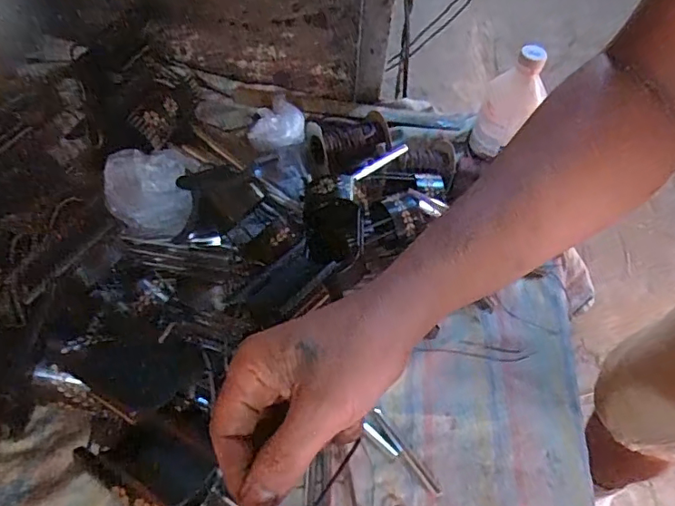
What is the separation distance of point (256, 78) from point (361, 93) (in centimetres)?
14.4

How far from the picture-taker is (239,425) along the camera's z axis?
0.27 meters

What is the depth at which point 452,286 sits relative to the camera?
0.945 feet

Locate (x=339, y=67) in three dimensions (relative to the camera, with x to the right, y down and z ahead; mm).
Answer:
(3, -244, 685)

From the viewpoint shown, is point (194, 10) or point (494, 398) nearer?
point (494, 398)

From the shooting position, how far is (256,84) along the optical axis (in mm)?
704

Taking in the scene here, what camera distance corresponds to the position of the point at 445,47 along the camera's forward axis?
1.37 metres

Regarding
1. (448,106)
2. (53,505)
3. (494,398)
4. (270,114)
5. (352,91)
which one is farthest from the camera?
(448,106)

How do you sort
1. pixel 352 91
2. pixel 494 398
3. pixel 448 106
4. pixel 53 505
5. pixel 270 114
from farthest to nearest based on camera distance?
pixel 448 106 > pixel 352 91 > pixel 270 114 > pixel 494 398 > pixel 53 505

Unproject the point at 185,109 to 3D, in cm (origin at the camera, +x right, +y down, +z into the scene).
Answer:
(-18.9, -17.9, 64.9)

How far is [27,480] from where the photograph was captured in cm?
44.0

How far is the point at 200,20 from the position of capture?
2.091 ft

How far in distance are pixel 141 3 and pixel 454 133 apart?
0.42 meters

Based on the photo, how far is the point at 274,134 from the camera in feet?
2.00

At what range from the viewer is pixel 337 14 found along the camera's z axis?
2.034ft

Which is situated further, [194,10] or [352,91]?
[352,91]

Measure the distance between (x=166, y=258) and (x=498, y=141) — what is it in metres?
0.43

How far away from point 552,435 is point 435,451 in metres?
0.12

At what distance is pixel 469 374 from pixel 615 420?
0.810ft

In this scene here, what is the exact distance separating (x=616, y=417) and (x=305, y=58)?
596 millimetres

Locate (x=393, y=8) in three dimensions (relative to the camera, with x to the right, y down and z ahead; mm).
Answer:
(67, -293, 624)

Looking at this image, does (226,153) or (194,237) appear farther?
(226,153)

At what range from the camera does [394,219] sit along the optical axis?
56.9 centimetres
